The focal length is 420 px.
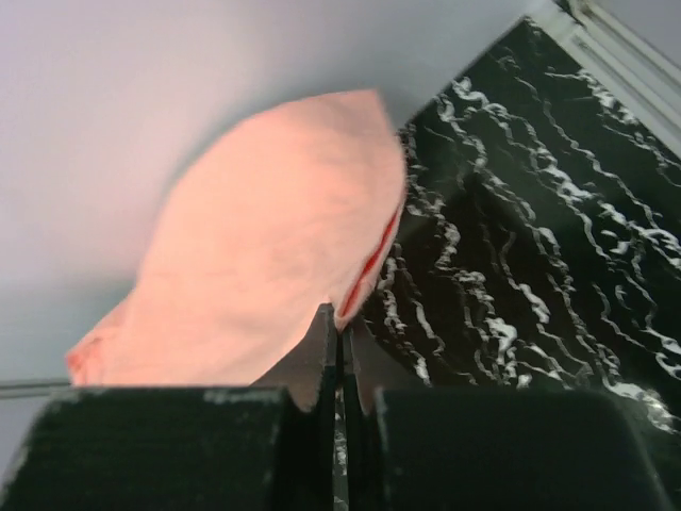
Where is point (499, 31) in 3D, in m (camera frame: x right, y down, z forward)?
(0.220, -0.325, 0.587)

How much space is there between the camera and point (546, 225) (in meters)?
0.508

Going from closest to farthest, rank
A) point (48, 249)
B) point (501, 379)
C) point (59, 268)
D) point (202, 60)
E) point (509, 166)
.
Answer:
point (202, 60)
point (501, 379)
point (509, 166)
point (48, 249)
point (59, 268)

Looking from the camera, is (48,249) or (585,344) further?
(48,249)

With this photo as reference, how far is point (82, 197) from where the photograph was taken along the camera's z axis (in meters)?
0.545

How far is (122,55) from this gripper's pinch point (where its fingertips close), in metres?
0.421

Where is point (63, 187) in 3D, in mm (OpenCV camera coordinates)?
(-356, -91, 521)

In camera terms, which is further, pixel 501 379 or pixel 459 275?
pixel 459 275

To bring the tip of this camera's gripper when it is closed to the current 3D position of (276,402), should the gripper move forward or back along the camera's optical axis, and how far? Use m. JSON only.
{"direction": "back", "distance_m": 0.113}

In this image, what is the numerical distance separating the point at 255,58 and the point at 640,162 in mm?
449

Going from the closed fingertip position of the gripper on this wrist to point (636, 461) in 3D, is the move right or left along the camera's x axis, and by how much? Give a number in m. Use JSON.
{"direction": "right", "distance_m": 0.024}

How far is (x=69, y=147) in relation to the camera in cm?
48.0

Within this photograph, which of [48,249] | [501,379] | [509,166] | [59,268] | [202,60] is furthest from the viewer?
[59,268]

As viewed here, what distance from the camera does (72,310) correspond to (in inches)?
28.95

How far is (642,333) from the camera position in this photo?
43.0 cm

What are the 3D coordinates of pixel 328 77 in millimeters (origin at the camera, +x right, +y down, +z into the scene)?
(-22, -239, 543)

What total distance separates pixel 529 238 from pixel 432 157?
19.6 cm

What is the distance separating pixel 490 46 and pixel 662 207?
326 millimetres

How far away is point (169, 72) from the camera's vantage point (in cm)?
45.6

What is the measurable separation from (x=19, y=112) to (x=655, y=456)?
0.731 metres

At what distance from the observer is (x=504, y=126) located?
0.563 m

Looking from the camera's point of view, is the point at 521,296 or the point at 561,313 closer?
the point at 561,313

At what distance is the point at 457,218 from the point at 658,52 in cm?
28.7

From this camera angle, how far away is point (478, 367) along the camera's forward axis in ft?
1.745

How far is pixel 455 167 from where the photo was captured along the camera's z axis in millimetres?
600

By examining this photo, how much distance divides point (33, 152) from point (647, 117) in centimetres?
69.2

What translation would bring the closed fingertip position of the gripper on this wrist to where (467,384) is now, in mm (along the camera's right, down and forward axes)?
(160, 142, 387)
